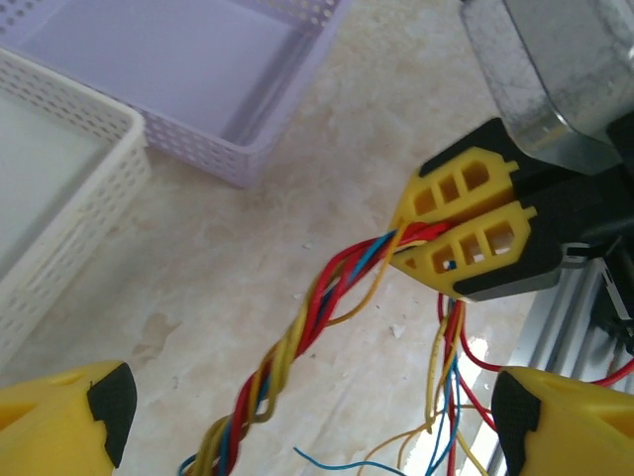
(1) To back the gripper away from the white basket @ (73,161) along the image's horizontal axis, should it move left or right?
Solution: right
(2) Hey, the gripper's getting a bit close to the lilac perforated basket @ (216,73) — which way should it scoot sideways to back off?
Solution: right
